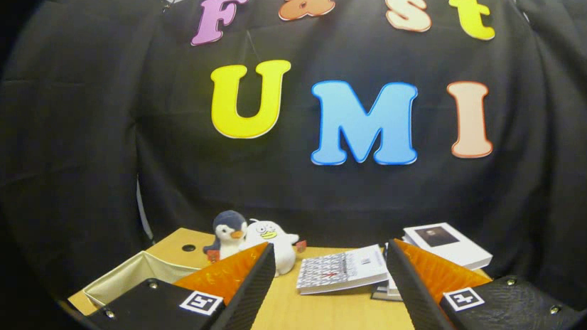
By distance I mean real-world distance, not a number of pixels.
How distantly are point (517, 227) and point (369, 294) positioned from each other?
0.689m

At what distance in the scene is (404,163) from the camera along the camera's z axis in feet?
2.257

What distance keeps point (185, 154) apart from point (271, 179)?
0.396 metres

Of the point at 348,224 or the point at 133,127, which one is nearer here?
the point at 348,224

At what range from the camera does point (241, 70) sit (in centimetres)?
79.2

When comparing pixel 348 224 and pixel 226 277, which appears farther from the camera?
pixel 348 224

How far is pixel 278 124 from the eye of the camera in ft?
2.569

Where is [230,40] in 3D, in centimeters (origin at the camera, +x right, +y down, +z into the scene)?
(-27.6, -56.2, 79.6)

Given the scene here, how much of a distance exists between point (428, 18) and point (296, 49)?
1.697 ft

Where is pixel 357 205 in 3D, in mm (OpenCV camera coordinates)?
(213, 160, 753)

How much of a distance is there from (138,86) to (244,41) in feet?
1.920

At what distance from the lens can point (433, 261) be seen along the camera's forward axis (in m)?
0.100

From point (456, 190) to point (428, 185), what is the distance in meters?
0.111

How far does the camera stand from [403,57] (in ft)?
2.086

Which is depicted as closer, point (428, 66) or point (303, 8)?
point (428, 66)

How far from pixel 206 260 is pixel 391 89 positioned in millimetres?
888

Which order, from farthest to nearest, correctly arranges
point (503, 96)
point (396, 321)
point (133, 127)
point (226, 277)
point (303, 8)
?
point (133, 127) → point (303, 8) → point (503, 96) → point (396, 321) → point (226, 277)

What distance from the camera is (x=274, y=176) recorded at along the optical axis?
0.814 meters

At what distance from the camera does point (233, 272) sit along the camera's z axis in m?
0.108

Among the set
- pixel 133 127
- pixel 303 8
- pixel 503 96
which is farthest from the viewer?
pixel 133 127

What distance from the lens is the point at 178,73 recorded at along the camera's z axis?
869 mm

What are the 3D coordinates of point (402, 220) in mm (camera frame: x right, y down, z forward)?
(366, 223, 717)

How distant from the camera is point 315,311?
0.456 metres
